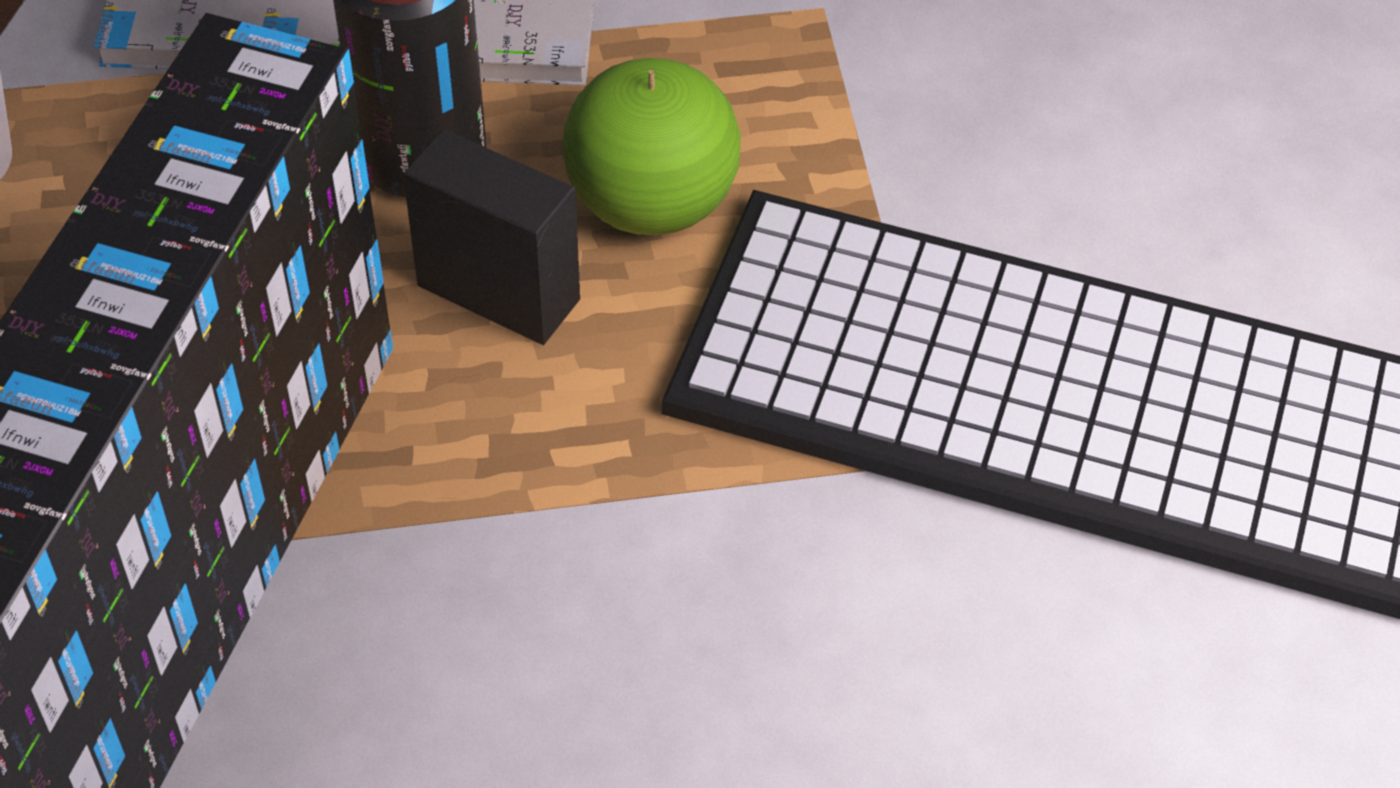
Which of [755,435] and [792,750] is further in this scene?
[755,435]

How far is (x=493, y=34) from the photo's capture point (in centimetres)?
113.9

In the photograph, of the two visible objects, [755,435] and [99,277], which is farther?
[755,435]

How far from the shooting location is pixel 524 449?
100.6 cm

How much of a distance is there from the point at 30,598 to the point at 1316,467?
0.535 metres

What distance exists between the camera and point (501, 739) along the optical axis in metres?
0.922

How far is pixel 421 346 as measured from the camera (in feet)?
3.409

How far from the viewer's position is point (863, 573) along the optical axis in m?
0.971

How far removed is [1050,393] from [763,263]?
0.142 metres

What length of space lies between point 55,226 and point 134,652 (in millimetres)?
305

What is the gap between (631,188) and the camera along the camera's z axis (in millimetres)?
1030

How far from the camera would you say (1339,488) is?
3.218 feet

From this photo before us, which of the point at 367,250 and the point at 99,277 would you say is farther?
the point at 367,250

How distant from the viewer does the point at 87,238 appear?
82.9 centimetres

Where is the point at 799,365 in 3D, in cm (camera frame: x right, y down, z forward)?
(4.3, -1.2, 101.4)

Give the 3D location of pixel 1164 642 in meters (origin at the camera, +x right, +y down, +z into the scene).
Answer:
(0.190, 0.102, 0.953)

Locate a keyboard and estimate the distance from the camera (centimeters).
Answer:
(1055, 398), 100.5 centimeters

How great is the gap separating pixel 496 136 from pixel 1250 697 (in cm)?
44.1
